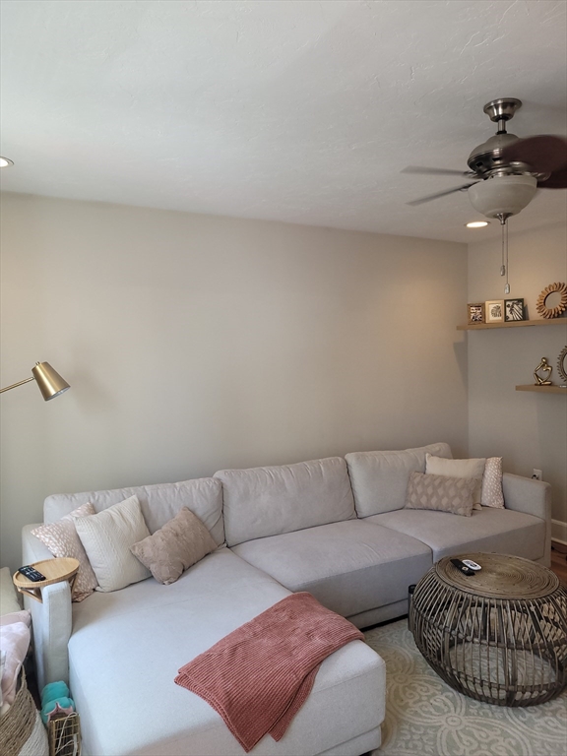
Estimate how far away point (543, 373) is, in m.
4.31
